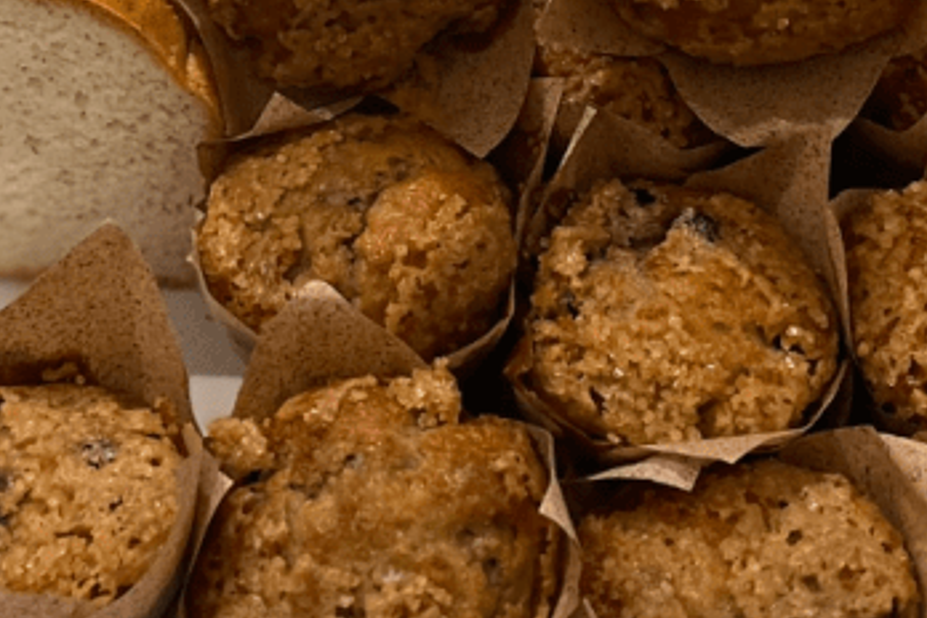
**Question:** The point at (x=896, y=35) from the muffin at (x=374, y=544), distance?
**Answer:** The segment joining the point at (x=896, y=35) and the muffin at (x=374, y=544) has a length of 134 mm.

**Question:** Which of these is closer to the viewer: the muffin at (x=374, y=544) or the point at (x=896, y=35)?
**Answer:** Of the muffin at (x=374, y=544) and the point at (x=896, y=35), the shallower in depth is the muffin at (x=374, y=544).

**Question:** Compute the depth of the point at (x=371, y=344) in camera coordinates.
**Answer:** From where the picture was taken, the point at (x=371, y=344) is about 379 mm away.

